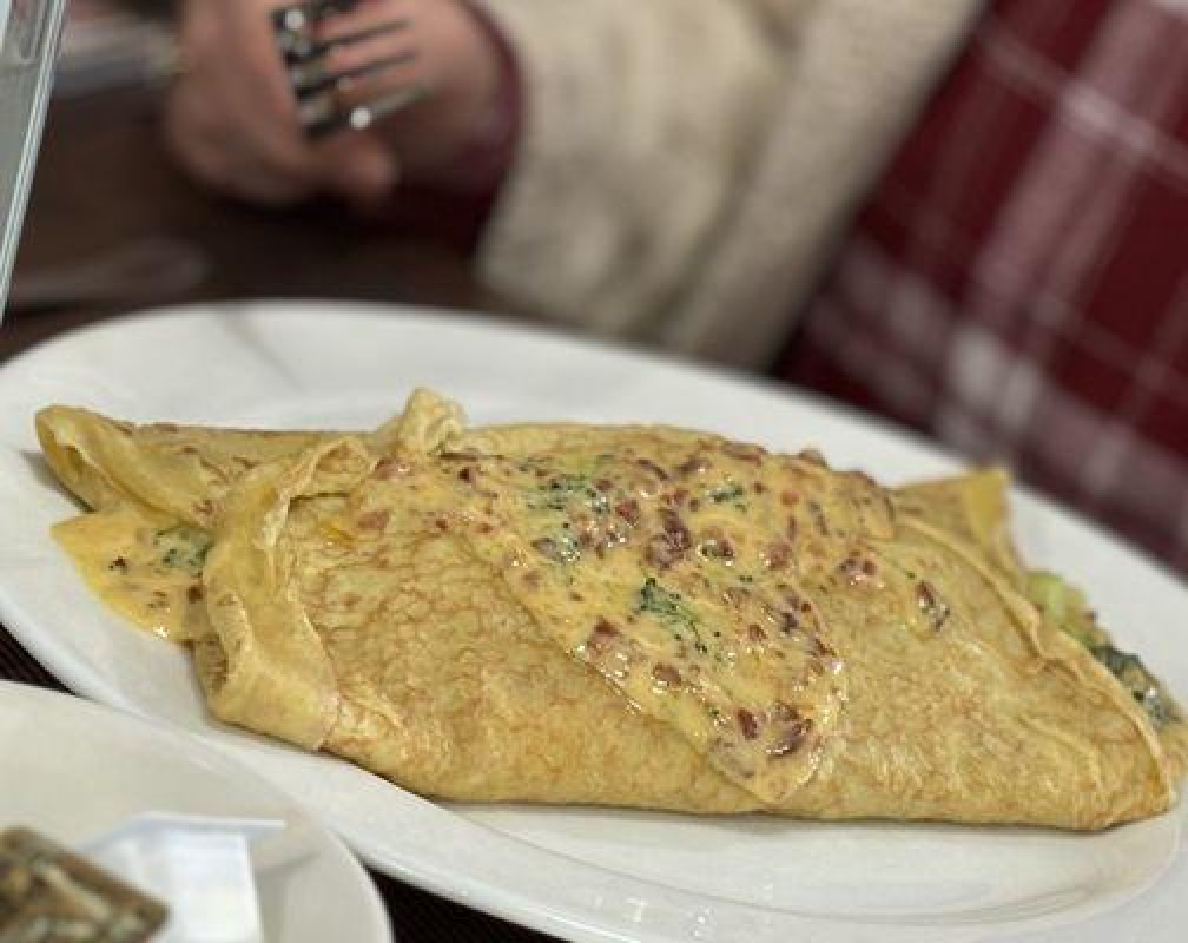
Please tell me the depth of the folded crepe at (623, 618) as seen from the camera. Reply in plain English.

That's 63.2 cm.

Camera-to-point (166, 588) range? Reply in plain English.

Looks like 62.3 cm.

Determine whether point (927, 548) is positioned farther from the camera than point (203, 670).

Yes

What's the range from the camera to point (918, 762)? Reply in plain English.

I'd estimate 65.2 cm.

Could you work out the distance between point (927, 548) and the folded crepe at (623, 618)? Reply in plain English.

Close to 10.2 cm.

